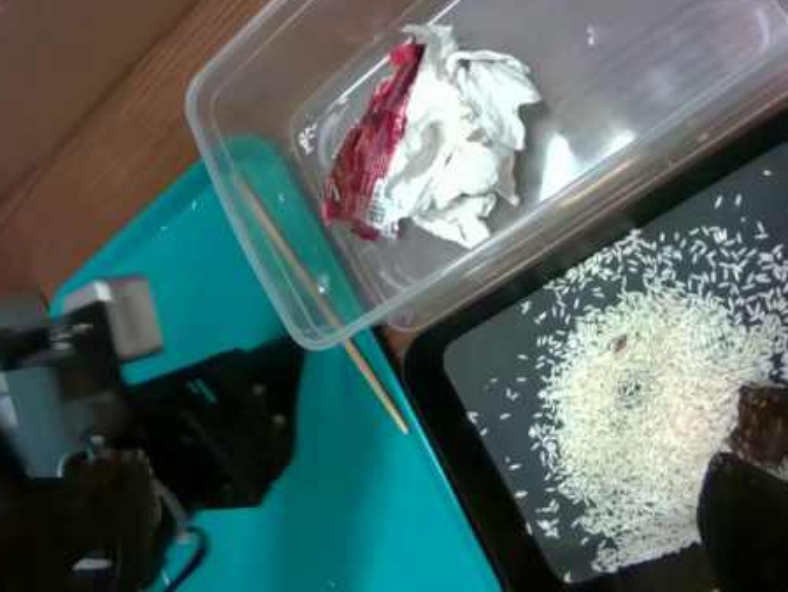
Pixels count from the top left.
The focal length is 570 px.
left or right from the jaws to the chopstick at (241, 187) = left
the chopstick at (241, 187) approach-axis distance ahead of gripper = 25.0 cm
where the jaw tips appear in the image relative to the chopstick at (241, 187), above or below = below
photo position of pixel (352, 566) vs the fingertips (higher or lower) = lower
